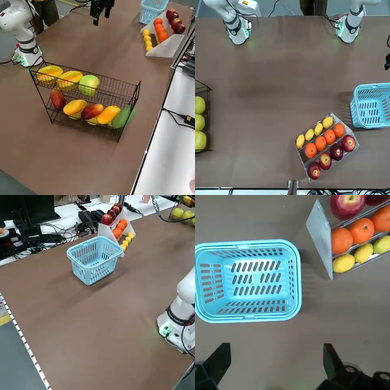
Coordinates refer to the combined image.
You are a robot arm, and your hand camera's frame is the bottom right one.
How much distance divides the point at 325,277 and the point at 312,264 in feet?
0.243

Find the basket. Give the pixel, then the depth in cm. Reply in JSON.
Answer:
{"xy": [293, 276], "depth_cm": 48.7}

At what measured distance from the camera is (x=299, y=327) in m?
0.658

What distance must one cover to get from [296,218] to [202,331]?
1.953 feet

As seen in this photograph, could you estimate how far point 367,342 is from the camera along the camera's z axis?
67.8 cm

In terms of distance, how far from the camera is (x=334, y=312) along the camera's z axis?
65.3cm

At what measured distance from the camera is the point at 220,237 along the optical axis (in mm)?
594

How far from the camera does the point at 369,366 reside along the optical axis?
696 mm

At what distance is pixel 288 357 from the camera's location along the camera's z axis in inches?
26.64

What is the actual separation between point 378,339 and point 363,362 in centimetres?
12.0

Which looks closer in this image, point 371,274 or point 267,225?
point 267,225

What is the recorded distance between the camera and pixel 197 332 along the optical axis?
646 mm

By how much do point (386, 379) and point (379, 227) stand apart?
0.497 metres

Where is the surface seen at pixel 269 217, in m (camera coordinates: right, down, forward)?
(-0.087, -0.283, 0.590)

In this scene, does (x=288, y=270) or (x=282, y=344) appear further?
(x=282, y=344)

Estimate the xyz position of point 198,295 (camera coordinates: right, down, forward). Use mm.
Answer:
(-278, 10, 454)

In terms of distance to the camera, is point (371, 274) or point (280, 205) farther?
point (371, 274)

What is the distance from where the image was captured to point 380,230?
48.3 centimetres
